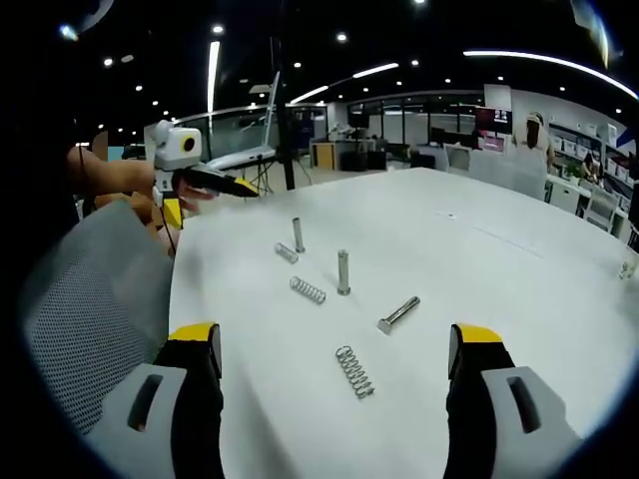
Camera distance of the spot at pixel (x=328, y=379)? 15.2 centimeters.
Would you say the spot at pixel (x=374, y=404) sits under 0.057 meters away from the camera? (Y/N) N.
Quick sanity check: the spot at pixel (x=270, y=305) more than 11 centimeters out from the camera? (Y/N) Y.
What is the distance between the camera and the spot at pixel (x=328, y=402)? 13.1 centimeters.
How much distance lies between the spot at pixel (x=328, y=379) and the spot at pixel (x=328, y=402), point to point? 2.3 centimeters.
